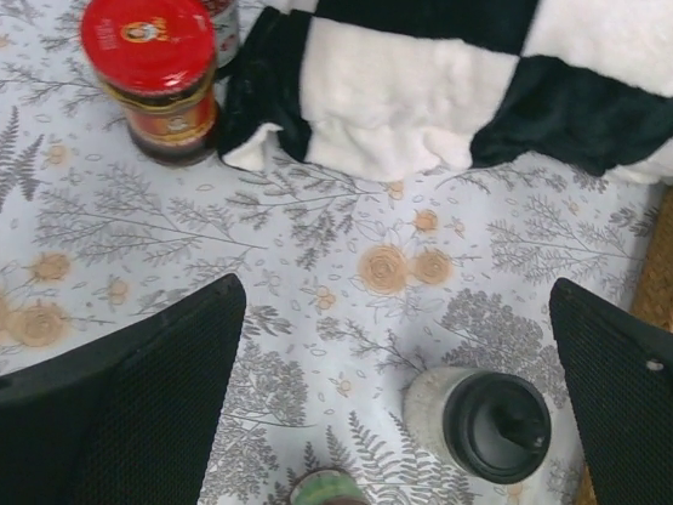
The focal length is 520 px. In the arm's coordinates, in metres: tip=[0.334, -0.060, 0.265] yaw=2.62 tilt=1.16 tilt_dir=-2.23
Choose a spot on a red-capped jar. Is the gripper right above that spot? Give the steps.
Red-capped jar: pixel (148, 32)
Going straight down, the gripper lands at: (304, 331)
Gap right in the picture ≈ -0.102 m
Gap up in the picture ≈ 0.144 m
Picture right, in the arm's axes = (cos(yaw), sin(yaw)) = (cos(2.62), sin(2.62)) = (-0.867, 0.498)
Picture up, in the arm's axes = (-sin(yaw), cos(yaw)) = (-0.498, -0.867)
Move = gap right × picture right + gap up × picture up = -0.102 × (-0.867, 0.498) + 0.144 × (-0.498, -0.867) = (0.017, -0.176) m
New position = tip + move = (0.334, -0.060) + (0.017, -0.176) = (0.351, -0.236) m
Length of the move = √(0.017² + (-0.176)²) = 0.177 m
Lined up (within 0.02 m)? 0.177 ≥ 0.02, so no
